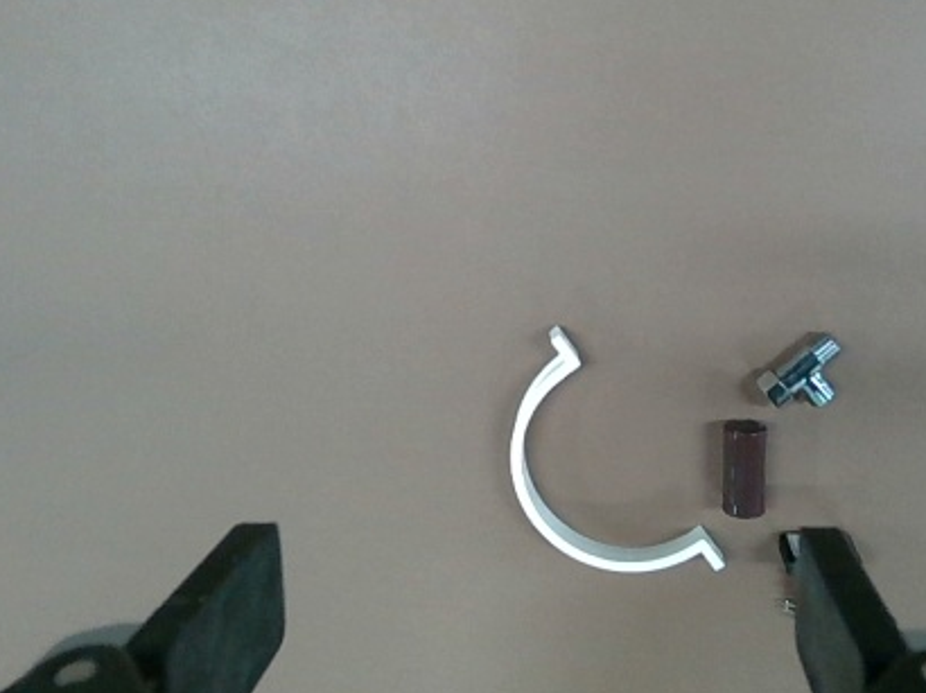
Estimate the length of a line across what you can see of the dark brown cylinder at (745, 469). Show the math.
Actual span ≈ 6.5 cm
Opposite edges: (745, 420), (745, 518)
Span in pixels = 518 − 420 = 98 px
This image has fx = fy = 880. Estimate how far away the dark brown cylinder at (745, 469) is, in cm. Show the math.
Depth = focal length × actual span / span in pixels = 880 × 6.5 / 98 = 58.4 cm
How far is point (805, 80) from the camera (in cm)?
58.2
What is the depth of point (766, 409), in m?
0.607
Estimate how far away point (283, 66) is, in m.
0.579
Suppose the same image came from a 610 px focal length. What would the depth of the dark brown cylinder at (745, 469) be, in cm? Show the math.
Depth = focal length × actual span / span in pixels = 610 × 6.5 / 98 = 40.5 cm
